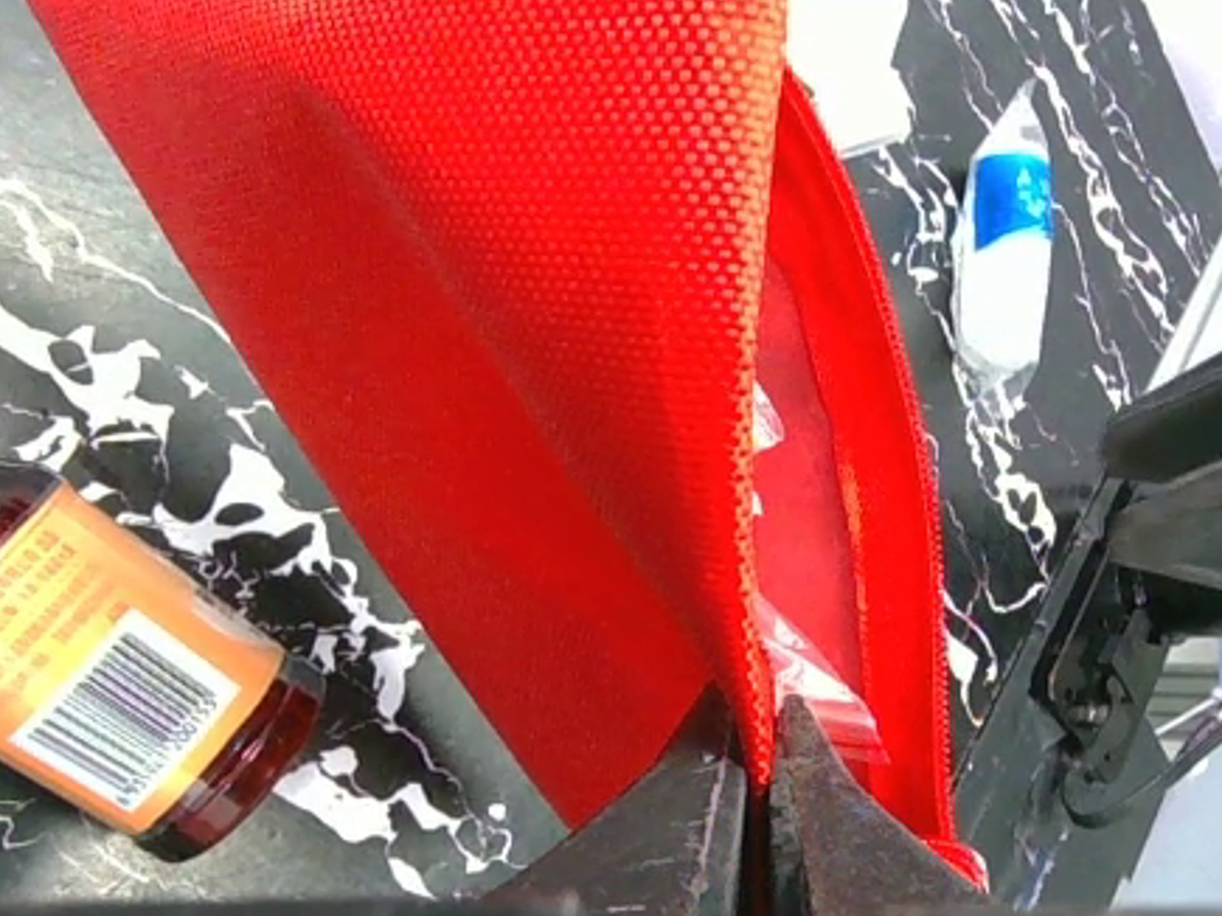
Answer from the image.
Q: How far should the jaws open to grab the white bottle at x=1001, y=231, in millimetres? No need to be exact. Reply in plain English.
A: From the image, the width of the white bottle at x=1001, y=231 is estimated at 35 millimeters.
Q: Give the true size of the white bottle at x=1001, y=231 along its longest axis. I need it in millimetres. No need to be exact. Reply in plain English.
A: The overall length of the white bottle at x=1001, y=231 works out to 102 millimeters.
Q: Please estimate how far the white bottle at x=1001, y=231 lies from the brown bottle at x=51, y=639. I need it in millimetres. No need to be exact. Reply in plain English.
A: Taking depth into account, the white bottle at x=1001, y=231 and the brown bottle at x=51, y=639 are 333 millimeters apart.
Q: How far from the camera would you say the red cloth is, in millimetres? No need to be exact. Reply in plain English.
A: Measured from the camera, the red cloth is 99 millimeters away.
